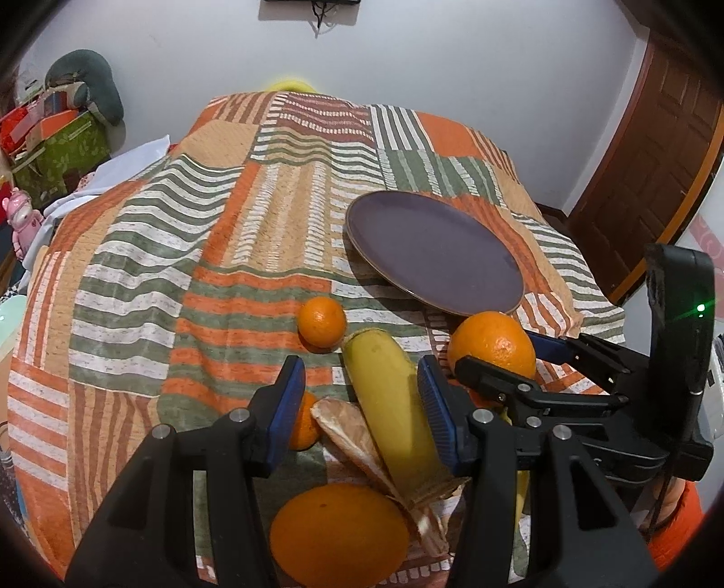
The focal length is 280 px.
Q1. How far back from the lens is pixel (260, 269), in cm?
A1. 21

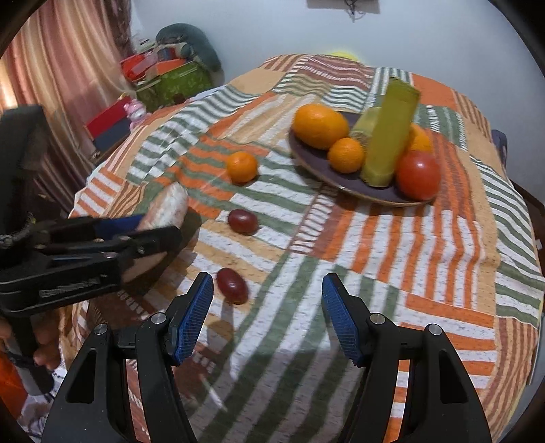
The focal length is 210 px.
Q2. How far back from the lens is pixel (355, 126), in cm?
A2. 21

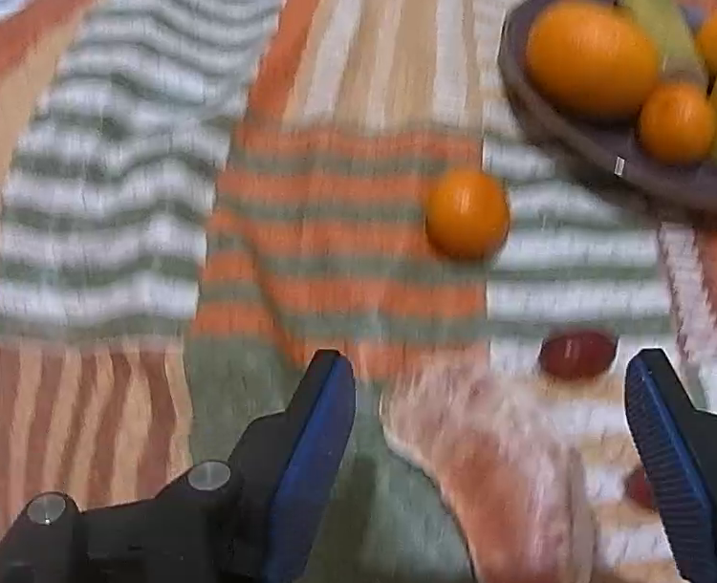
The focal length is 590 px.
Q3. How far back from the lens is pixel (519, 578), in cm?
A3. 16

